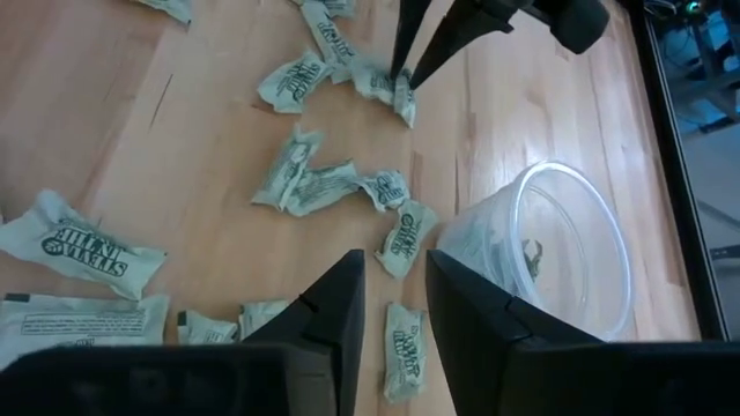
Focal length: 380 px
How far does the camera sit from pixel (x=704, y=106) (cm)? 292.4 cm.
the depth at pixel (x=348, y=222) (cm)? 24.0 cm.
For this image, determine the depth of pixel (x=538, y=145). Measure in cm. 37.1 cm.
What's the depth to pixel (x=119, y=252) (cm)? 16.7 cm.
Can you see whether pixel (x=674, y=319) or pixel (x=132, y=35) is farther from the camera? Pixel (x=674, y=319).
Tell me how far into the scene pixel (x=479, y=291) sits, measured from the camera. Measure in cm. 7.8 cm.
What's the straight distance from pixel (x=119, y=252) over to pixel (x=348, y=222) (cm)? 12.3 cm.
